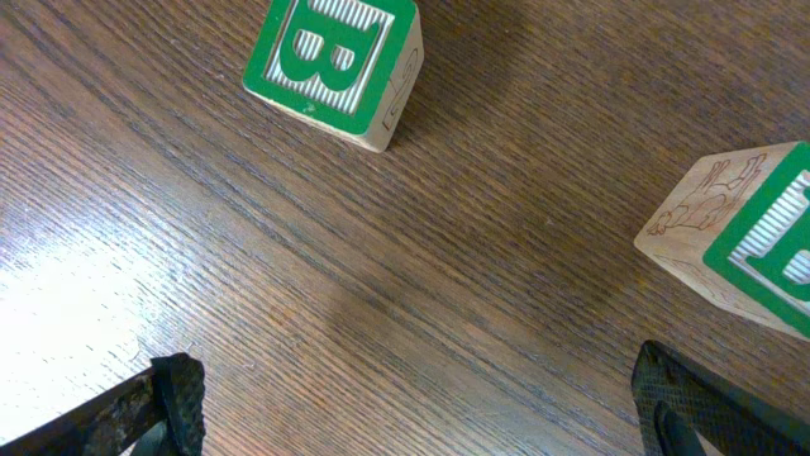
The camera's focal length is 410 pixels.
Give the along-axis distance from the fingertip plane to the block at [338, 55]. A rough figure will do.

It's 1 in.

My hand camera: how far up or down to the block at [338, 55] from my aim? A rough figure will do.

3 in up relative to the gripper axis.

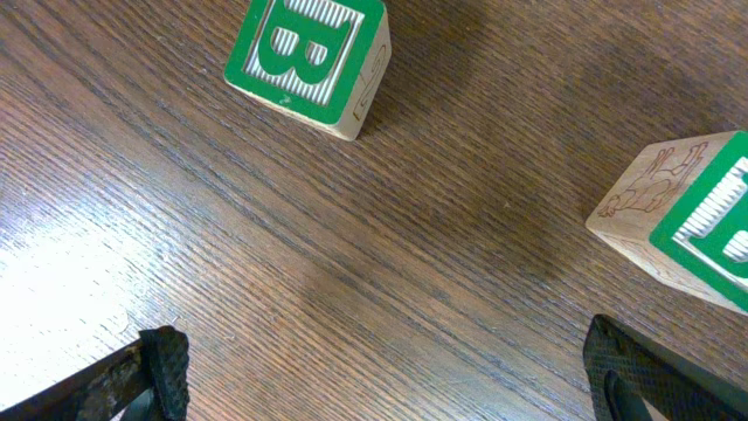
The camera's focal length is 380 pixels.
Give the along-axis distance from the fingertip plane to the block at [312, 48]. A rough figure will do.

It's 1 in.

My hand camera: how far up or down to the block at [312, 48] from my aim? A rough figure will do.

3 in up relative to the gripper axis.

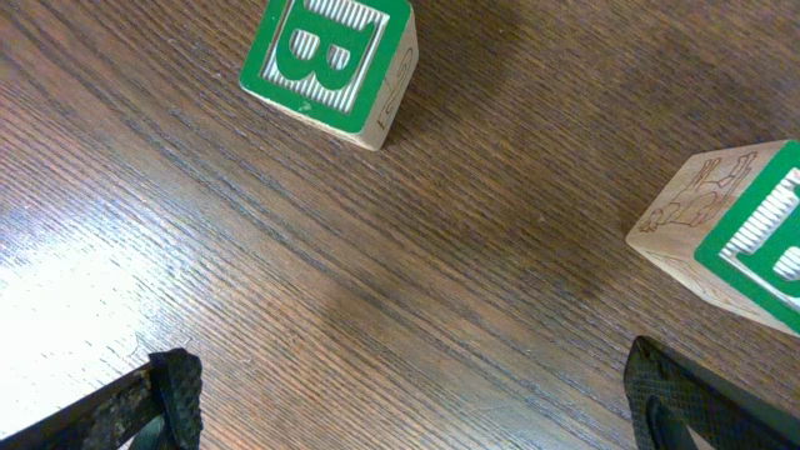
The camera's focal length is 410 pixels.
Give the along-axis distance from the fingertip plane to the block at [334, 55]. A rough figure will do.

It's 1 in.

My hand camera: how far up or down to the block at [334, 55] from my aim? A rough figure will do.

3 in up relative to the gripper axis.

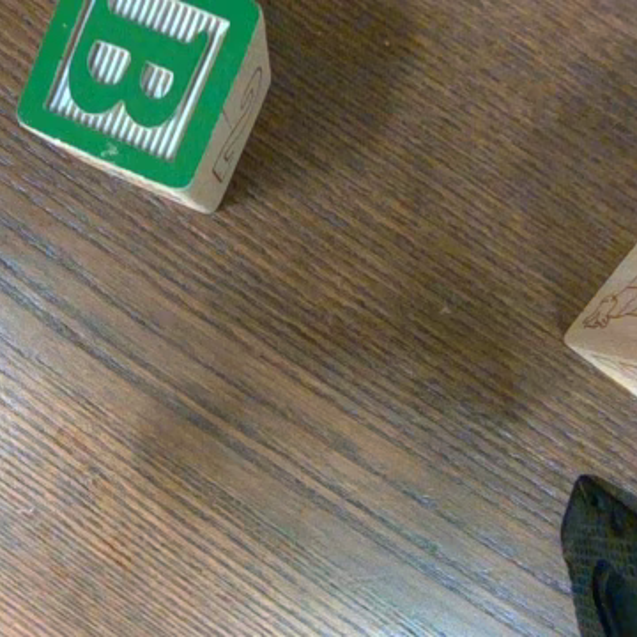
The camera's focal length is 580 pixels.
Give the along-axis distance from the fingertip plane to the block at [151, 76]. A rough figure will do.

It's 1 in.

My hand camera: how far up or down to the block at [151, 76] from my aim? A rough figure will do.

3 in up relative to the gripper axis.

